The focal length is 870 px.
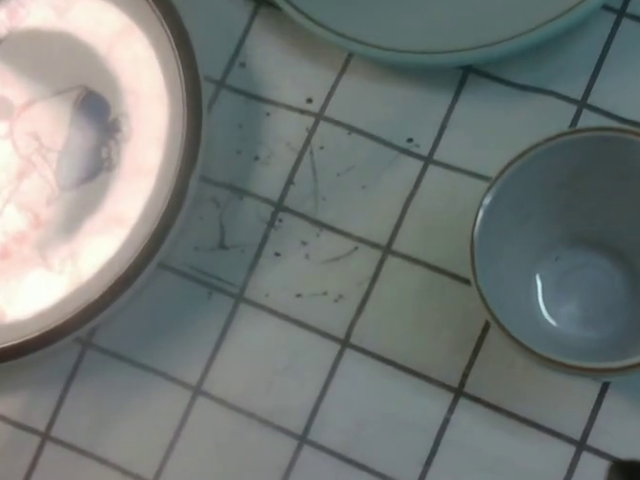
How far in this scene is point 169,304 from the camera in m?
0.357

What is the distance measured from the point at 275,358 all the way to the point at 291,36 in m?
0.135

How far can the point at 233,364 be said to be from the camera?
344mm

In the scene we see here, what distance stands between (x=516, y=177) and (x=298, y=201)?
118 mm

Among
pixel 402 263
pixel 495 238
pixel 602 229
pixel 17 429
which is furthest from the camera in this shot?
pixel 17 429

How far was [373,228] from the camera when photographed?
34.1 centimetres

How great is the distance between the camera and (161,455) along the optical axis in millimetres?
343

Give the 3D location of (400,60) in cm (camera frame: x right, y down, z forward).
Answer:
(3.1, -6.9, 33.6)

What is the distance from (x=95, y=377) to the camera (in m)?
0.358

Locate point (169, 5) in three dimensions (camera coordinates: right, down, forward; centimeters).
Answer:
(-6.0, -9.4, 36.8)

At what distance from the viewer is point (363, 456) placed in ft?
1.050

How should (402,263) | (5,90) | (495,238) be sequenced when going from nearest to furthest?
(495,238)
(402,263)
(5,90)

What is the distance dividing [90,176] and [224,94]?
6.5cm

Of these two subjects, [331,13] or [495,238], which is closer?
[495,238]

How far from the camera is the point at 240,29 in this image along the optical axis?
1.243ft

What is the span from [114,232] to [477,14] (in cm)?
16.8

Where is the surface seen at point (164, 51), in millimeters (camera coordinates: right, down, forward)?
(-62, -76, 370)

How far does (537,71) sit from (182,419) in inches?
7.64

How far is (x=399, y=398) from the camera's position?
0.322 metres

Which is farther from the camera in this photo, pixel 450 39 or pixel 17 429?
pixel 17 429

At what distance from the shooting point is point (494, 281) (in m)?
0.258

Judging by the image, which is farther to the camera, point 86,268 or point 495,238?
point 86,268

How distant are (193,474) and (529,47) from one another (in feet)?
0.695
